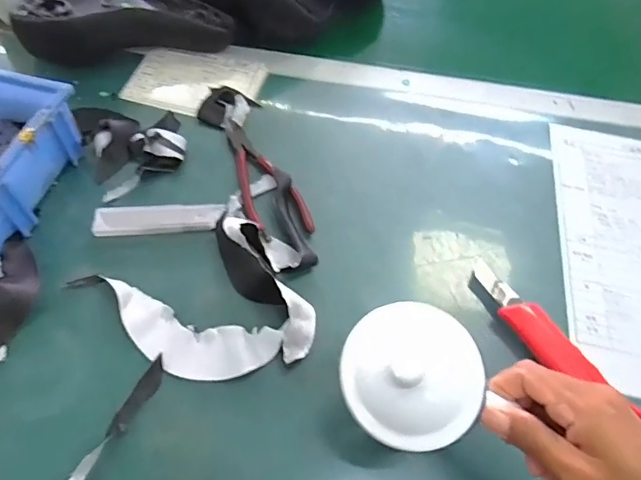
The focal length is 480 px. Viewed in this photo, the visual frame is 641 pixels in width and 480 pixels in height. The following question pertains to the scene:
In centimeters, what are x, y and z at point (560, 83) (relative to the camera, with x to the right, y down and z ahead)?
(61.1, -40.5, 121.4)

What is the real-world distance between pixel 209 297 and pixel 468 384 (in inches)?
8.97

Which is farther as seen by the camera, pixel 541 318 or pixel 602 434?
pixel 541 318

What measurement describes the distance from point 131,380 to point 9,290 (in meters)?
0.127

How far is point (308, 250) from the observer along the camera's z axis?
0.440 m

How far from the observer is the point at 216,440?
0.372m

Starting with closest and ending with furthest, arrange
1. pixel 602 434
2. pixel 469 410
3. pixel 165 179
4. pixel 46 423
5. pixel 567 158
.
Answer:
pixel 602 434, pixel 469 410, pixel 46 423, pixel 165 179, pixel 567 158

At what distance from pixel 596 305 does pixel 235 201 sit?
0.342 meters

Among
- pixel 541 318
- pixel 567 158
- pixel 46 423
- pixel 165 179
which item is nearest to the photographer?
pixel 46 423

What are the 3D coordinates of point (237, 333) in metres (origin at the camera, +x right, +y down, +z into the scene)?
(-0.069, 0.075, 0.407)

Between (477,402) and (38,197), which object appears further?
(38,197)

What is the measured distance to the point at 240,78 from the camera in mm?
567

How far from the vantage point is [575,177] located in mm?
527

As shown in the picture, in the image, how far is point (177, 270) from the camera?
0.444 metres

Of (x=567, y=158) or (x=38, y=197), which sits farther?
(x=567, y=158)

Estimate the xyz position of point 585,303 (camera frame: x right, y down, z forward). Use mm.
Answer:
(237, 54, 452)

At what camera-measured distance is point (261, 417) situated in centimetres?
38.6

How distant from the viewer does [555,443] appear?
0.283 m

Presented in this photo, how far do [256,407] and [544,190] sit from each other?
354mm

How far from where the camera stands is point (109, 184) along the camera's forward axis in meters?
0.475

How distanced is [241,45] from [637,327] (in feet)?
1.727

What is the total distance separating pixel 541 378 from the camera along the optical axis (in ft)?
0.971

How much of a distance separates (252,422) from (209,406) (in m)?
0.035
